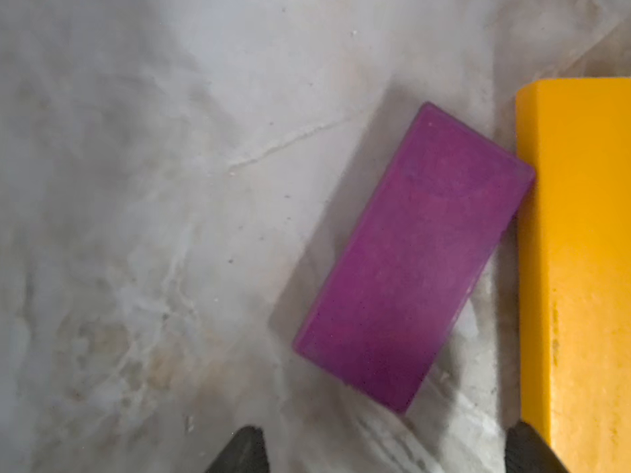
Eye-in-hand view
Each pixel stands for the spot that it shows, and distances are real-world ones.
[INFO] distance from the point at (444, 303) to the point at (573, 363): 3.2 centimetres.
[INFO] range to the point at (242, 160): 11.2 centimetres.
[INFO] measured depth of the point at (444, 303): 9.7 centimetres.
